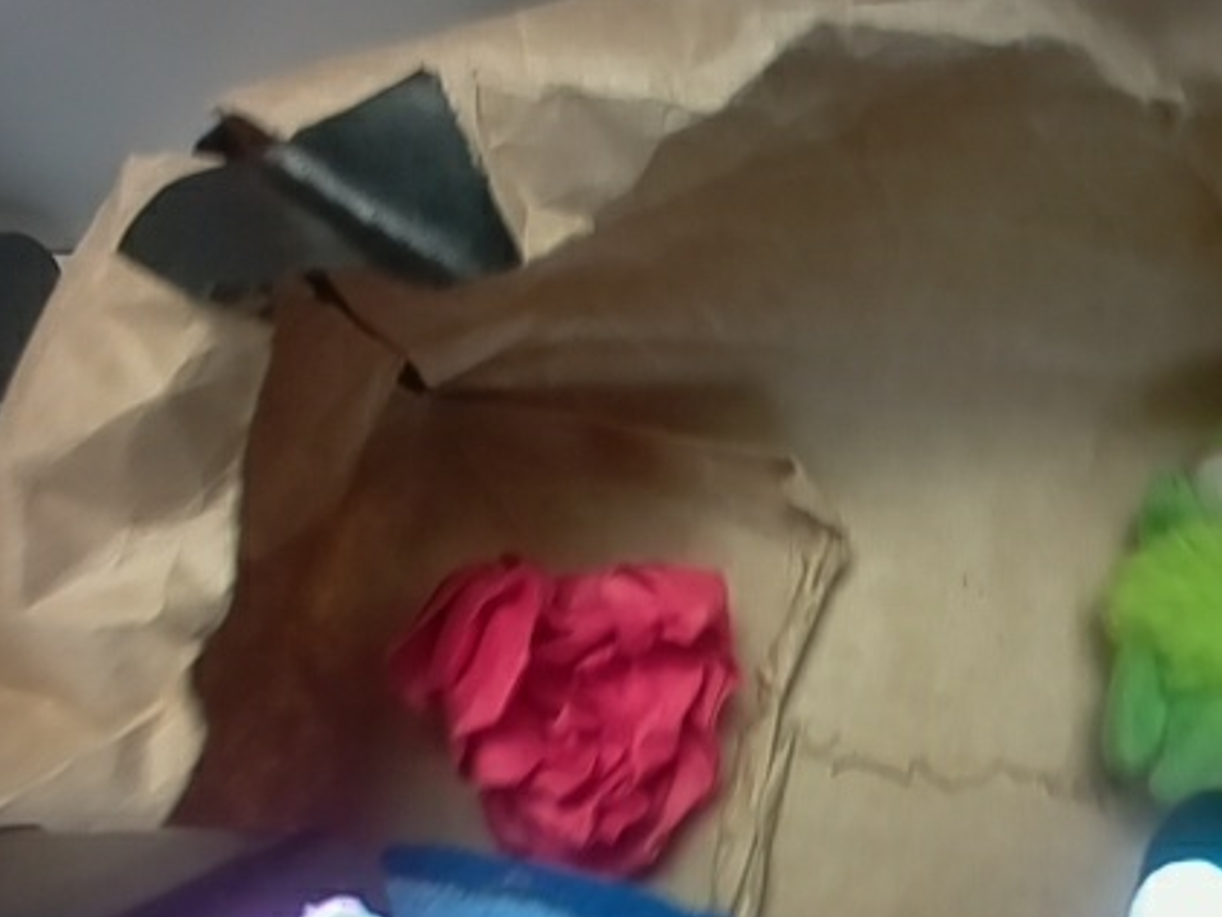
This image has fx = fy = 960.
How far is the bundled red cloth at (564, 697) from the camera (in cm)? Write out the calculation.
Actual size ~ 4.9 cm
Opposite edges: (558, 863), (569, 573)
Size in the image = sqrt((569 - 558)**2 + (863 - 573)**2) = 290 px
Distance from the camera = focal length * actual size / size in the image = 960 * 4.9 / 290 = 16.2 cm
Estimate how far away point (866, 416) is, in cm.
19.9
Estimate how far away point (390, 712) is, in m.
0.197
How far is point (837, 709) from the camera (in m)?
0.190
